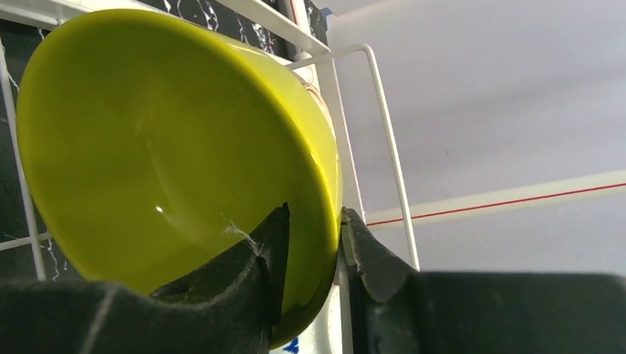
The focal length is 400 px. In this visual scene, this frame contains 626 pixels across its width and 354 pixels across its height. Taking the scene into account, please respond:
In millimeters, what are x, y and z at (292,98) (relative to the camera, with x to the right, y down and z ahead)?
(-6, -24, 120)

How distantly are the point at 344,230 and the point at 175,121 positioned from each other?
0.086m

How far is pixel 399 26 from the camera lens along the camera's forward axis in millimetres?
686

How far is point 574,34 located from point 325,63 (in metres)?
0.503

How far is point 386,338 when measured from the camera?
1.99 inches

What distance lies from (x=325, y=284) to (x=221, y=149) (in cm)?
7.4

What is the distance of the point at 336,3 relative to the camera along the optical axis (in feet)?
2.274

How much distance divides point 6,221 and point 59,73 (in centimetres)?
8.7

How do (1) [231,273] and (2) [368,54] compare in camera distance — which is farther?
(2) [368,54]

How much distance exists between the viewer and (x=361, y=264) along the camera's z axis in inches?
3.51

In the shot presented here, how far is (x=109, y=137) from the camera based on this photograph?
0.156 meters

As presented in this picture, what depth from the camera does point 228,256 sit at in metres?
0.096

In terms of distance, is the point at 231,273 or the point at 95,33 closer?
the point at 231,273

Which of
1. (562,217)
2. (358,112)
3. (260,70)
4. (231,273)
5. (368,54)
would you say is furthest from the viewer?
(358,112)

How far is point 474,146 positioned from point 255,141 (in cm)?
55.7

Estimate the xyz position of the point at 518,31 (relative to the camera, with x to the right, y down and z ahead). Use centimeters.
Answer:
(32.7, -23.2, 60.9)

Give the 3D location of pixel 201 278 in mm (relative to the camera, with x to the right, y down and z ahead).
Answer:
(-23, 21, 83)

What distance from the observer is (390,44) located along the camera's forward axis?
0.692 metres

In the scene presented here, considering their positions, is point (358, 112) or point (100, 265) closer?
point (100, 265)

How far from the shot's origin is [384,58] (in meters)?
0.696

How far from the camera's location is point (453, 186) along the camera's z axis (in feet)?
2.119

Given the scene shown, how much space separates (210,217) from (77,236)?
50mm

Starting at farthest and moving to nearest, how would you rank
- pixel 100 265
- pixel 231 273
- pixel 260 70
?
1. pixel 100 265
2. pixel 260 70
3. pixel 231 273
